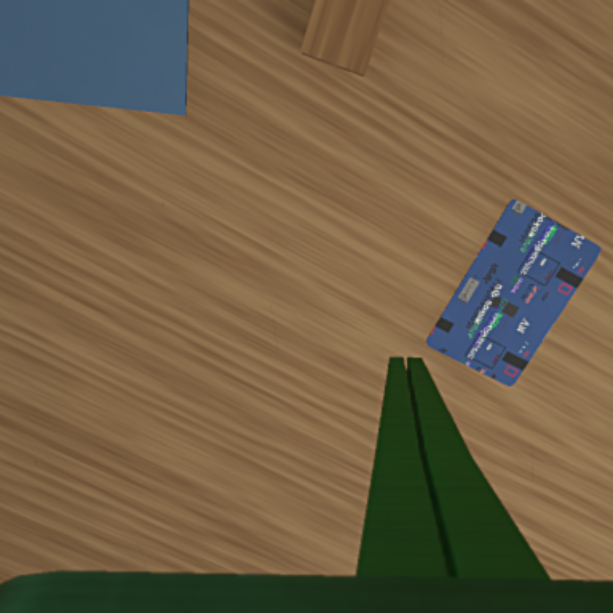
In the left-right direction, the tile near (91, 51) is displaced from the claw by 12.8 cm left.
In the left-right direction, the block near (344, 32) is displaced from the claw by 1.6 cm left.
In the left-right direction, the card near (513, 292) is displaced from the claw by 6.8 cm right.
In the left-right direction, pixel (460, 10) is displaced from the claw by 3.5 cm right.
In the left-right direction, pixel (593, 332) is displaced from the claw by 11.1 cm right.
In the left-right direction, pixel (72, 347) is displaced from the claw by 15.6 cm left.
